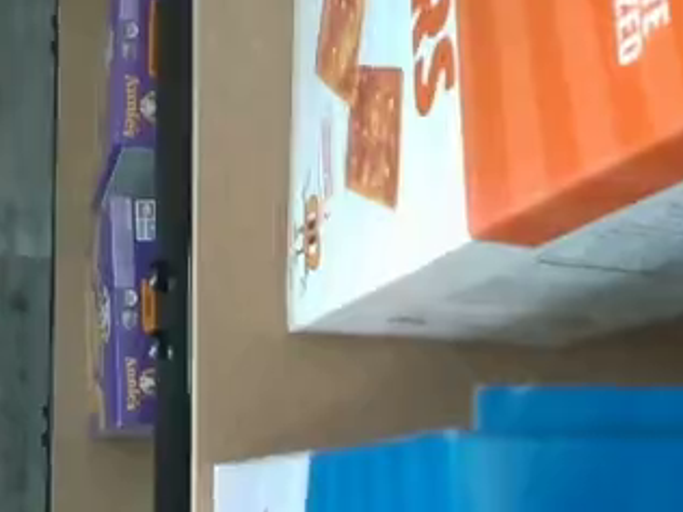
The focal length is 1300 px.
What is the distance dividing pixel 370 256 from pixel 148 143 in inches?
20.88

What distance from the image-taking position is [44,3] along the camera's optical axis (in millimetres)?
1023

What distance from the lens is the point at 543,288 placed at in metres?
0.235

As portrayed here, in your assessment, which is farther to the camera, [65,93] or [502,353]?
[65,93]

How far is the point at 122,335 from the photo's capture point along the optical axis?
0.742m

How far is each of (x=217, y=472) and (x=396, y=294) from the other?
3.01 inches

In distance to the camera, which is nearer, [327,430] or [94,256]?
[327,430]

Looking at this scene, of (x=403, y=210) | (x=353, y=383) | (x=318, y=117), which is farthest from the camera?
(x=353, y=383)

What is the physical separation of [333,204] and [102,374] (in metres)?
0.536

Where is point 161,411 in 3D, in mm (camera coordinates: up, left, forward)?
(-43, 50, 365)

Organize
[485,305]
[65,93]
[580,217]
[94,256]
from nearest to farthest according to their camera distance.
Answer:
[580,217] < [485,305] < [94,256] < [65,93]

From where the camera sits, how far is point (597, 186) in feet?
0.542

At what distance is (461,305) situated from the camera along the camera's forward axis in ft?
0.853

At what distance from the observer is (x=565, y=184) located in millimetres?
168

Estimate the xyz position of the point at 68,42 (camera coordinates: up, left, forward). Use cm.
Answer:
(15.8, 20.1, 96.3)

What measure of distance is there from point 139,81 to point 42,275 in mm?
268

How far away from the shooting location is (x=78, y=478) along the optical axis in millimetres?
897

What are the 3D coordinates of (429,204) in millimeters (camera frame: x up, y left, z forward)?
(9, -15, 220)

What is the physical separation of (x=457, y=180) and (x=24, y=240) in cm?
82.2

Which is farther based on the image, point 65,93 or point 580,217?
point 65,93

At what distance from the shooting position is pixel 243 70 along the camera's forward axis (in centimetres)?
33.1

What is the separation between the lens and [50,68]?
1.018 metres

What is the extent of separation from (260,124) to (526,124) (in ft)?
0.520
